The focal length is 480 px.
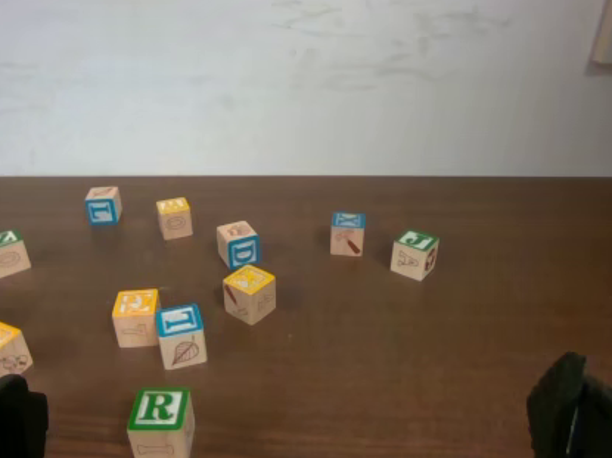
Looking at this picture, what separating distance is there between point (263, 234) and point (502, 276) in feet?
0.750

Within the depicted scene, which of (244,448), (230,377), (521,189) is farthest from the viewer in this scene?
(521,189)

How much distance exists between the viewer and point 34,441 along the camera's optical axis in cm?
8.7

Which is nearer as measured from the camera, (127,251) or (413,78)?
(127,251)

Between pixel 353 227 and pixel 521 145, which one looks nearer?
pixel 353 227

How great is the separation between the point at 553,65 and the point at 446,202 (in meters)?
0.202

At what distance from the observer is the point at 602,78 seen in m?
0.584

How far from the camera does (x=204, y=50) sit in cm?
55.4

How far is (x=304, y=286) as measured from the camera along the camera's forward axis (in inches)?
16.50

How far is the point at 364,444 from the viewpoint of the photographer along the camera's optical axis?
0.285m

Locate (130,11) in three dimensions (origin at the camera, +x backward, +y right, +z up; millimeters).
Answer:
(-529, -201, 249)

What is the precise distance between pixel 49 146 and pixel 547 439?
65.8 centimetres

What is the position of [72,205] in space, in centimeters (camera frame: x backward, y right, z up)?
(-55.1, -27.9, 2.8)

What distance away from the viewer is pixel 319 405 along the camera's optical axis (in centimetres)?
30.7

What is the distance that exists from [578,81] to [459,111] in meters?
0.137

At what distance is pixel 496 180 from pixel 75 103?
1.773ft

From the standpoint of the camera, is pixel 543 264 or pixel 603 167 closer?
pixel 543 264

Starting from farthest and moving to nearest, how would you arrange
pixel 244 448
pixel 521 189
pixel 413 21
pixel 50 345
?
pixel 521 189 → pixel 413 21 → pixel 50 345 → pixel 244 448

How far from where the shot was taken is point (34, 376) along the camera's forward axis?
31.8 centimetres

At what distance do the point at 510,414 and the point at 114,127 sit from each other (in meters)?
0.532

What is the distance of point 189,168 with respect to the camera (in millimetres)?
627

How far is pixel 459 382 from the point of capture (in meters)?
0.330

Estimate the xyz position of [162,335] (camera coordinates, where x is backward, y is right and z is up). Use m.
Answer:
(-0.312, -0.096, -0.071)
